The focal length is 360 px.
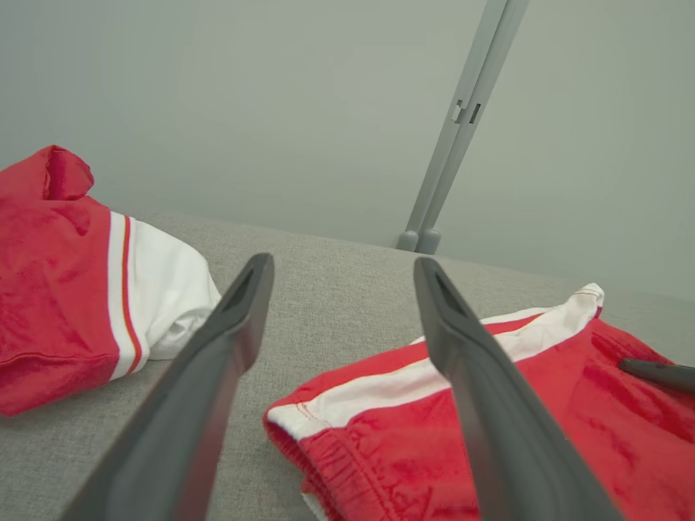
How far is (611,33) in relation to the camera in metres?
0.552

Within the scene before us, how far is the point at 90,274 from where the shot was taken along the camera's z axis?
0.181 m

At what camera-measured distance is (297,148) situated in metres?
0.595

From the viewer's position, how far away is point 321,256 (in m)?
0.345

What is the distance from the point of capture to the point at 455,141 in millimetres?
628

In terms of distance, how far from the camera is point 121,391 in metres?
0.184

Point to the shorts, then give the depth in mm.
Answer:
[410,441], 174 mm

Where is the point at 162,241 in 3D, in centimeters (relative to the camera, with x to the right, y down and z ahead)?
(-12.5, -1.3, 23.2)

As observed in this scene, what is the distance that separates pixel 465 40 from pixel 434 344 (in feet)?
1.932

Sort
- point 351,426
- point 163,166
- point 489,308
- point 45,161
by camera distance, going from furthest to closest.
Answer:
point 163,166 > point 489,308 > point 45,161 > point 351,426

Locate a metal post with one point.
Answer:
(446, 142)

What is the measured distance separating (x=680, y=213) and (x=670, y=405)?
765mm

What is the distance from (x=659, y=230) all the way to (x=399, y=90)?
69.3cm

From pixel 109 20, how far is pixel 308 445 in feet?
2.001

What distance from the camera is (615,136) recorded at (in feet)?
2.151

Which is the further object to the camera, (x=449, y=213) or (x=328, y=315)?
(x=449, y=213)

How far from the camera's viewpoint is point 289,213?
2.175 ft

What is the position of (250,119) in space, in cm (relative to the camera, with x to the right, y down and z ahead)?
(-15.8, -23.0, 55.9)

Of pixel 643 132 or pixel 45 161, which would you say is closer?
pixel 45 161
